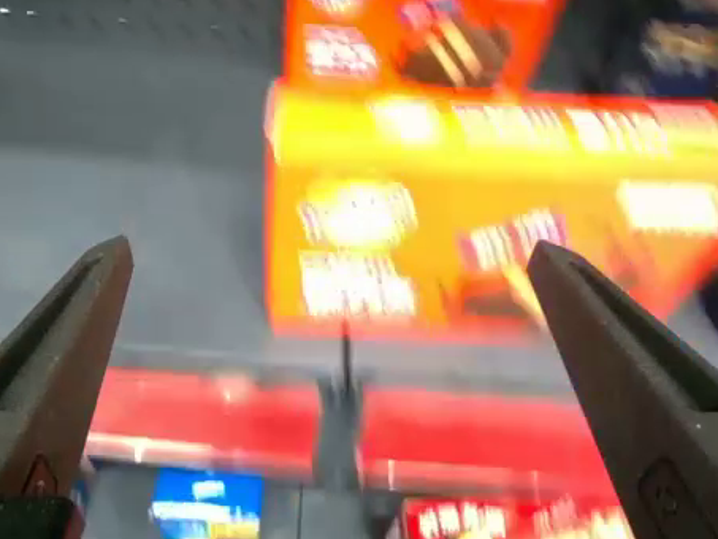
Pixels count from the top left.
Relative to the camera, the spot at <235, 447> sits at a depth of 9 inches.
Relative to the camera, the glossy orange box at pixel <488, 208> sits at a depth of 8 inches.
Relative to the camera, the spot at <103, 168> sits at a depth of 11 inches.
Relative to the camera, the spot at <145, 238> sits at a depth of 10 inches.
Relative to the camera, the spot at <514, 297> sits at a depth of 9 inches.
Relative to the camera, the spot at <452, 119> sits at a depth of 8 inches.
